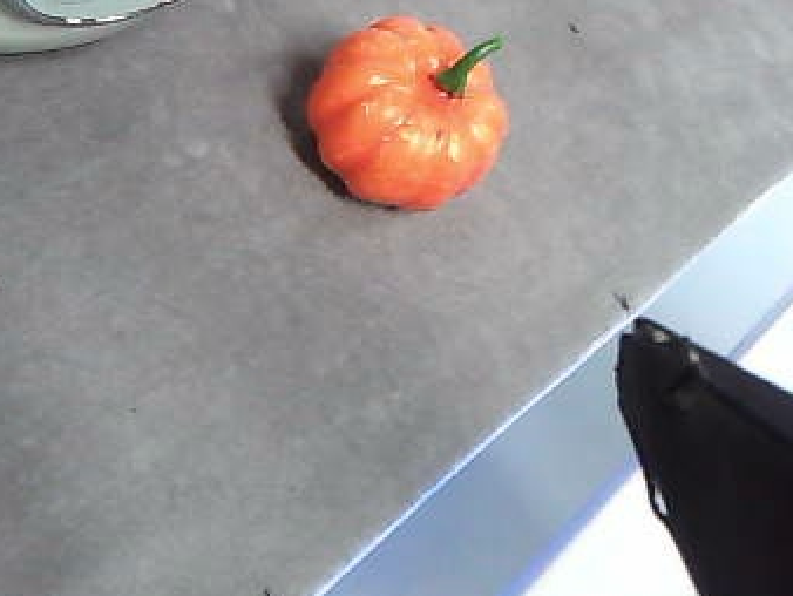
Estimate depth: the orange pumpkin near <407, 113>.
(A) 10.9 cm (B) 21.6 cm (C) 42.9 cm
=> (C) 42.9 cm
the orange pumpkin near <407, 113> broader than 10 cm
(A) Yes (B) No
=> (B) No
